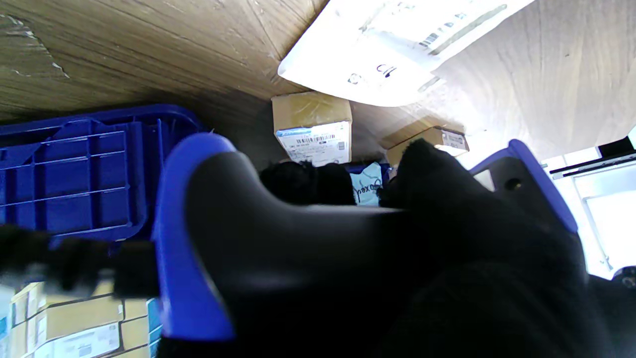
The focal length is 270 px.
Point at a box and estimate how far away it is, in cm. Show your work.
Location: (312, 113)
Endpoints: (275, 132), (351, 126)
Span in the image = sqrt((351 - 275)^2 + (132 - 126)^2) = 76 px
True span: about 7.9 cm
Depth = focal length * true span / span in the image = 270 * 7.9 / 76 = 28.1 cm
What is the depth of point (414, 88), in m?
0.262
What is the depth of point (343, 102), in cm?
28.4
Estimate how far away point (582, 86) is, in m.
0.375
